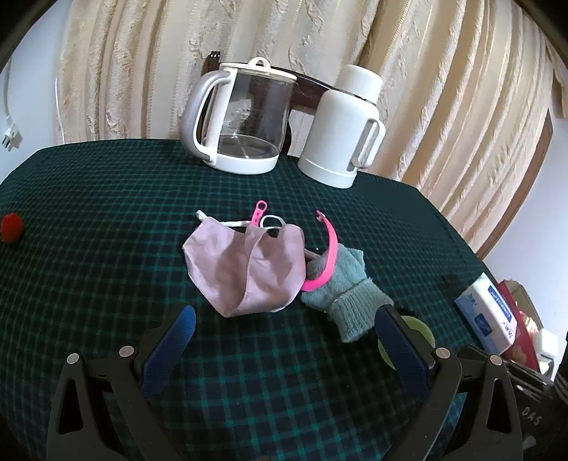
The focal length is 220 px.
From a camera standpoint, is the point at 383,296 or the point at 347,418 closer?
the point at 347,418

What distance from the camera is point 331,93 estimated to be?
13.64 inches

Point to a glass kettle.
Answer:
(244, 116)

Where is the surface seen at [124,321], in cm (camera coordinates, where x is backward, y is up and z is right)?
(-13.2, -7.1, -12.8)

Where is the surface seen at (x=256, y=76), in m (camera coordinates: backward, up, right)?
(-0.275, 0.234, -0.041)

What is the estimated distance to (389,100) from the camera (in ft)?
1.94

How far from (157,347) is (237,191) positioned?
0.889 ft

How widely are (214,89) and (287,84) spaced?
0.12 meters

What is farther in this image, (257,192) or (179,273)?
(257,192)

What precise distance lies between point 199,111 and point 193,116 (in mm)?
10

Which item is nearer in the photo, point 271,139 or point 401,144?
point 271,139

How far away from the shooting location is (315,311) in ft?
0.64

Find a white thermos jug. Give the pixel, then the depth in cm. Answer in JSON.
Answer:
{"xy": [340, 130], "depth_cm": 36.4}

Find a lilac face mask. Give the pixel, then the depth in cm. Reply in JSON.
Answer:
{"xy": [247, 267], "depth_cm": 16.6}

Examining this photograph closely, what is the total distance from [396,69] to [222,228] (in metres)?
0.75

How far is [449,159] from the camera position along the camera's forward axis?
2.294 ft

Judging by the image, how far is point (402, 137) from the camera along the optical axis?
64.1 centimetres

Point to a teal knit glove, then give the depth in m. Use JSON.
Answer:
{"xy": [344, 289], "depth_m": 0.179}

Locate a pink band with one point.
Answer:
(329, 257)

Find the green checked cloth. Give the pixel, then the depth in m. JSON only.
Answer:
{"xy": [104, 220], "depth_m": 0.201}

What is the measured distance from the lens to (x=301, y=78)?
520 mm

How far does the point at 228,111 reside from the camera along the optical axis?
298 mm

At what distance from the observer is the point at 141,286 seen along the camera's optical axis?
0.532ft
